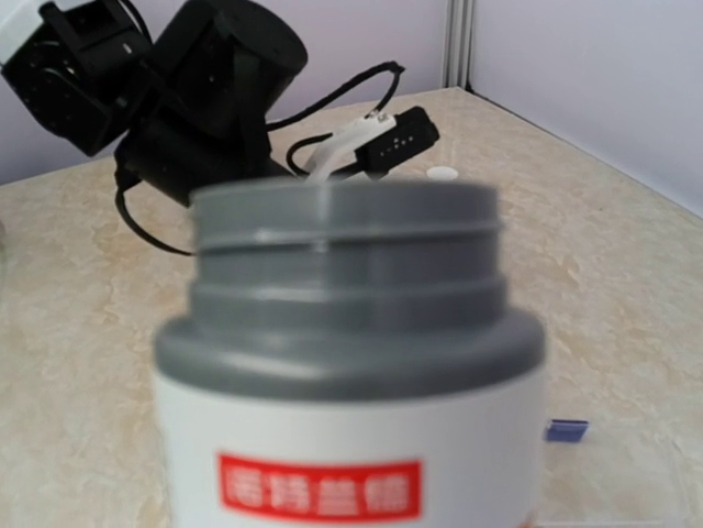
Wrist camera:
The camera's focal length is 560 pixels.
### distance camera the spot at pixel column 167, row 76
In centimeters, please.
It's 28.9 cm away.

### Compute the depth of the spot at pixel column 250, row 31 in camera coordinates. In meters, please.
Looks like 0.272 m.

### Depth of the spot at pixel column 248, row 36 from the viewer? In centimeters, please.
Maybe 26.7 cm.

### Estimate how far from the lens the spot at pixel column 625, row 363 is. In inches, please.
Depth: 15.2 in.

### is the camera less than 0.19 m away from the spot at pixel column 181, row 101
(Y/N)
N

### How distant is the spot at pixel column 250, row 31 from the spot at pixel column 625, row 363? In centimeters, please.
My estimate is 33.9 cm.

